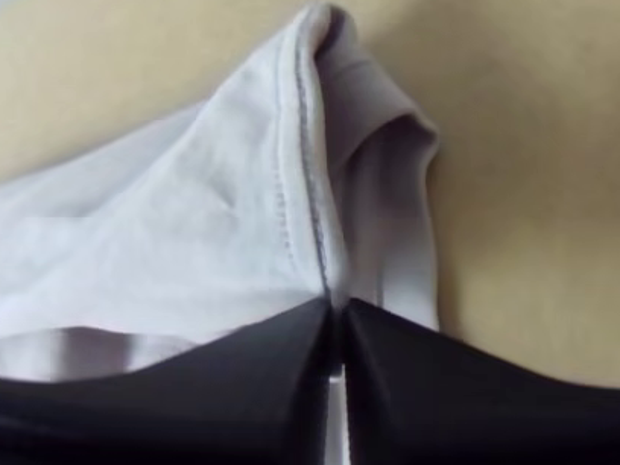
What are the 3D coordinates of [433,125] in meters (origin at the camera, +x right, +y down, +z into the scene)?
(0.037, -0.032, 0.153)

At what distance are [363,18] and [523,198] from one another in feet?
0.291

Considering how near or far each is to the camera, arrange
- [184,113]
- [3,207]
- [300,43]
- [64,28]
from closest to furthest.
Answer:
[300,43] → [184,113] → [3,207] → [64,28]

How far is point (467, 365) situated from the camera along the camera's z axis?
0.206 ft

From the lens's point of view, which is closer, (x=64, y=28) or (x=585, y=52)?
(x=585, y=52)

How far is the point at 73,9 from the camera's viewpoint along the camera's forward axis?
25.8 centimetres

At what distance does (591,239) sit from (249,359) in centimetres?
10.6

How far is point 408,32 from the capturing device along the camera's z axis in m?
0.170

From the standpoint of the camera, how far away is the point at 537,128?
143 mm

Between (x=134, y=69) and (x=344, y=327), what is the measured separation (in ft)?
0.572

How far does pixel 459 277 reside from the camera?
14.1 cm

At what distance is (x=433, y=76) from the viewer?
0.161m

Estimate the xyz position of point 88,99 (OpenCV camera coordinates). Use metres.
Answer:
(-0.105, -0.060, 0.225)

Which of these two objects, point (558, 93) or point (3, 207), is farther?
point (3, 207)

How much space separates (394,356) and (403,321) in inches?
0.75

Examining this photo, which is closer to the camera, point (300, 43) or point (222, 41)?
point (300, 43)

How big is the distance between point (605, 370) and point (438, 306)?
5.0cm

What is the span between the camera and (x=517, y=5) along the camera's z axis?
156mm

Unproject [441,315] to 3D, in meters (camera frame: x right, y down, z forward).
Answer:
(0.036, 0.023, 0.140)

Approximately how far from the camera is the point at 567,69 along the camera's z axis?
14.4cm

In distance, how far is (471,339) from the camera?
136mm

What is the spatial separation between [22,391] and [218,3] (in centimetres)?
20.3

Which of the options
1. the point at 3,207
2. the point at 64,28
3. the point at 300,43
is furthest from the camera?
the point at 64,28
